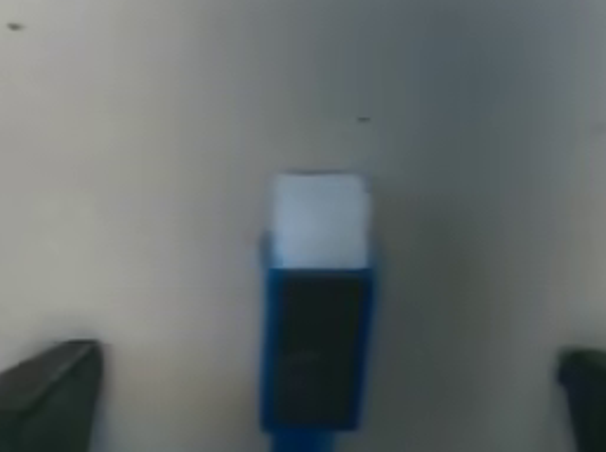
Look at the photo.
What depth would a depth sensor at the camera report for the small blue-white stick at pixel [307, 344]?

Maybe 11.5 cm.

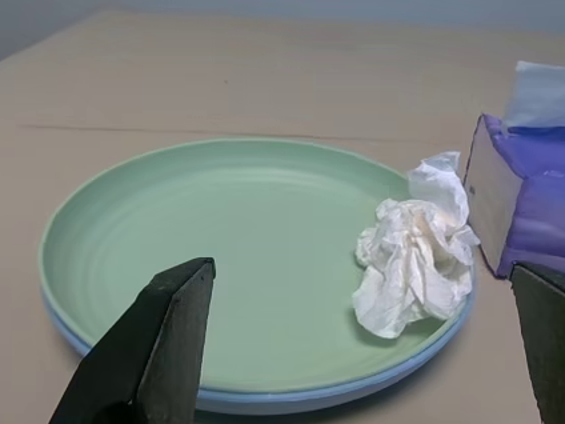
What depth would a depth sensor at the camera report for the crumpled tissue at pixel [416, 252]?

Maybe 20.9 cm.

